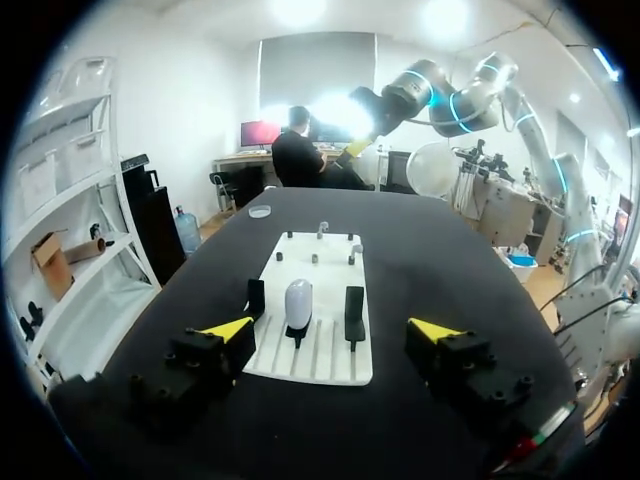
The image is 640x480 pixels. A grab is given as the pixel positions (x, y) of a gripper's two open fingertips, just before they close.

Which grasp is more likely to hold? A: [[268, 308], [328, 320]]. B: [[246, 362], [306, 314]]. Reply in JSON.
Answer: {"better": "A", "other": "finger_hits_object"}

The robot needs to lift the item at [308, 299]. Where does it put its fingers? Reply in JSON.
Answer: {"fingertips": [[278, 311], [319, 316]]}

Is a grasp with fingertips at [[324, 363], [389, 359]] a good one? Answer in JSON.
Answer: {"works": false, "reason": "misses"}

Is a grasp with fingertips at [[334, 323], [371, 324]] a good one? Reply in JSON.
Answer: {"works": true}

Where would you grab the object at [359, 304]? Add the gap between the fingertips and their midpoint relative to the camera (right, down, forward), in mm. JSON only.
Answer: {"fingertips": [[335, 323], [371, 324]], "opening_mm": 41, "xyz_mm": [27, 90, 226]}

